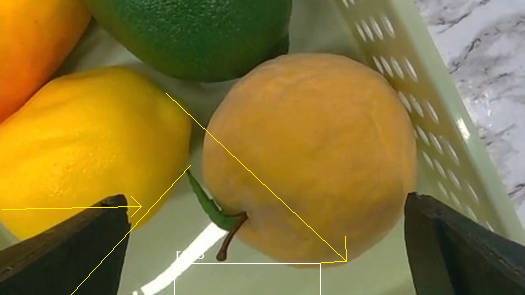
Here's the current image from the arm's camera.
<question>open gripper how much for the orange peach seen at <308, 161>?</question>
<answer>0.069 metres</answer>
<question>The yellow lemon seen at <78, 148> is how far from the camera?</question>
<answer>0.164 metres</answer>
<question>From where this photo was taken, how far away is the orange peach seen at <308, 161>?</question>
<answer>0.144 metres</answer>
